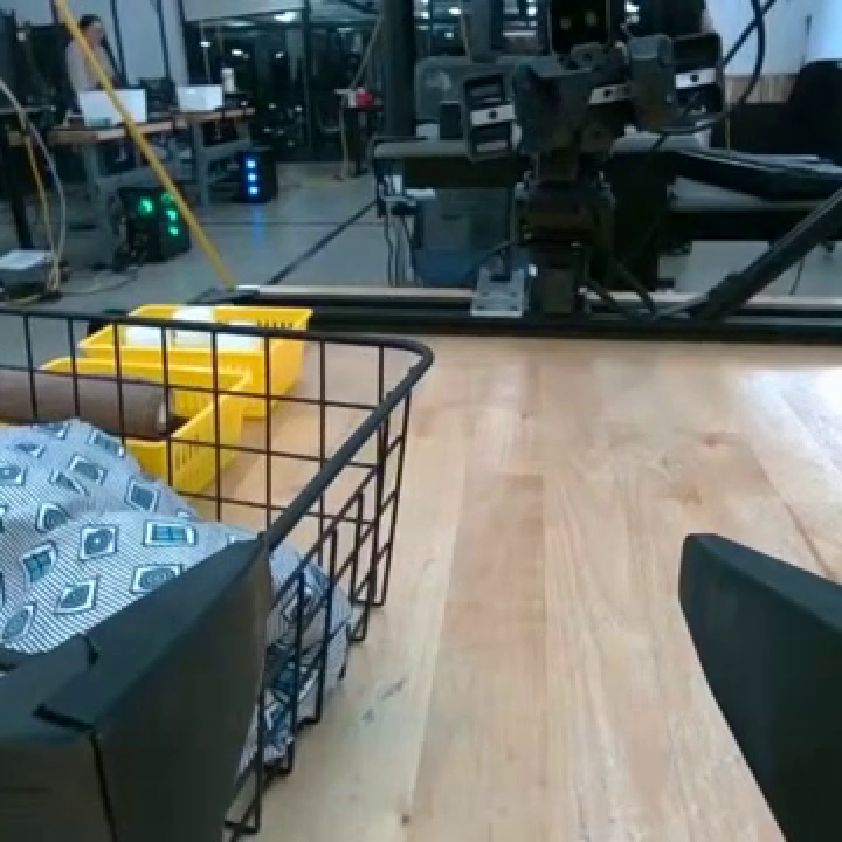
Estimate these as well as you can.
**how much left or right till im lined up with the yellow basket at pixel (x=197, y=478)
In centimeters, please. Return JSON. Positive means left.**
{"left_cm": 14.3}

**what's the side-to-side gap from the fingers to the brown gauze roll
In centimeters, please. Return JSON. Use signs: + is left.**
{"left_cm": 24.0}

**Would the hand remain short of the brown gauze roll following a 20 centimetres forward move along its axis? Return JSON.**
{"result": true}

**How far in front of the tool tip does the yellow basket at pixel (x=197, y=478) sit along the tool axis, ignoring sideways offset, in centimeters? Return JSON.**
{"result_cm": 33.5}

